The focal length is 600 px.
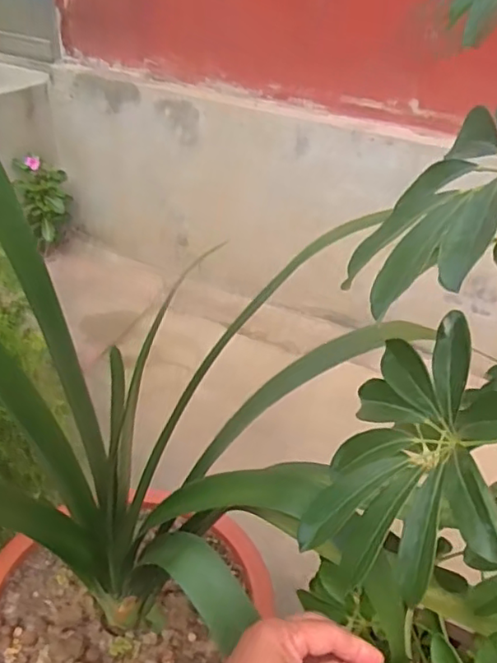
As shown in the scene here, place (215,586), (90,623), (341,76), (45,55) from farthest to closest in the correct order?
(45,55), (341,76), (90,623), (215,586)

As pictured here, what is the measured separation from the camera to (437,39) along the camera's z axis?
4.220ft

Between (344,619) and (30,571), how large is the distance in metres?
0.436

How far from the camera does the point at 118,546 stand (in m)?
0.609

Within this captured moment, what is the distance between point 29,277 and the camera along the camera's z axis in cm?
49.0

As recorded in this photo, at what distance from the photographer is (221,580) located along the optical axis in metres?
0.436

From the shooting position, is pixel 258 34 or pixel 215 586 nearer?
pixel 215 586

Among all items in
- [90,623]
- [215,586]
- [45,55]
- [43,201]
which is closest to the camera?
[215,586]

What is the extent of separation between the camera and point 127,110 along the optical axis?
5.110 feet

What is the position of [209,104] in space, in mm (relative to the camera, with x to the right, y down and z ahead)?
(-90, -515, 1445)

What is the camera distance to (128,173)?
1.626 meters

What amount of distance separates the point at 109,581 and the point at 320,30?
1199 mm

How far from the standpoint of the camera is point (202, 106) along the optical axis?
145.6 centimetres

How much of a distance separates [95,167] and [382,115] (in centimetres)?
74.8

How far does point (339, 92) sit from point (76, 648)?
1.238m

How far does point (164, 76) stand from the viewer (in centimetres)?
156.7

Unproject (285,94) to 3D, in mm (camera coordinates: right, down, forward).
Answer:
(84, -537, 1444)

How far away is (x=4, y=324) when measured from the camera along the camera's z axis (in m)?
0.943

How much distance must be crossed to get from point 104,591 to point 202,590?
27.6cm

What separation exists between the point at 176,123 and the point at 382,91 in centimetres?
48.6

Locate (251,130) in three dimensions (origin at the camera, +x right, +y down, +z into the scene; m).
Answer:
(0.007, -0.452, 1.426)

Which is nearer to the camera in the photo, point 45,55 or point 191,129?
point 191,129

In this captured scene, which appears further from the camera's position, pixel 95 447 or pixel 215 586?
pixel 95 447
